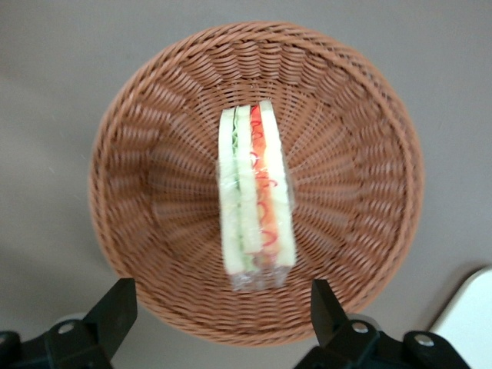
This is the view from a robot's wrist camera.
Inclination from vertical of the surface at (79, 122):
90 degrees
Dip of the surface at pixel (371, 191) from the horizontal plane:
57 degrees
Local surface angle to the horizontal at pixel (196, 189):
8 degrees
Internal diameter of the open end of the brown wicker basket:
27.2cm
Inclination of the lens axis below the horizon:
78 degrees
